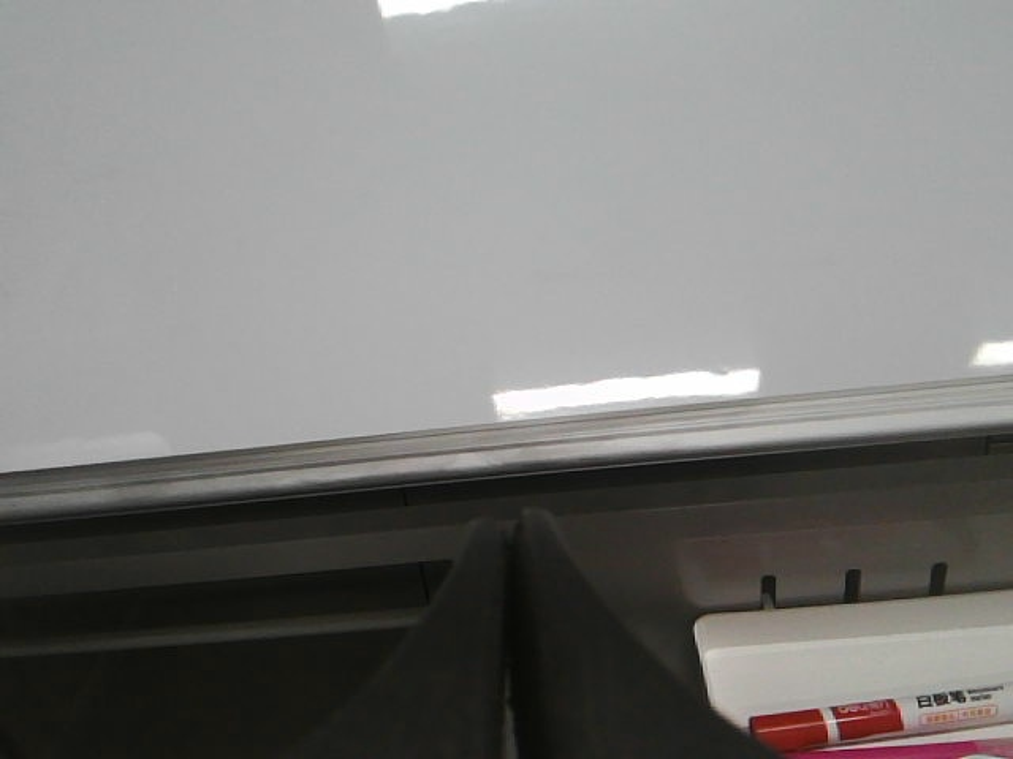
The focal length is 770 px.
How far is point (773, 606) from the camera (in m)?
0.386
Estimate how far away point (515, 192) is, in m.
0.313
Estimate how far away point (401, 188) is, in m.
0.319
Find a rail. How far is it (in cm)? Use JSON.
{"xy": [507, 445], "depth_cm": 30.2}
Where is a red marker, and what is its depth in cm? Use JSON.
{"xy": [868, 723], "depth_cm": 33.6}
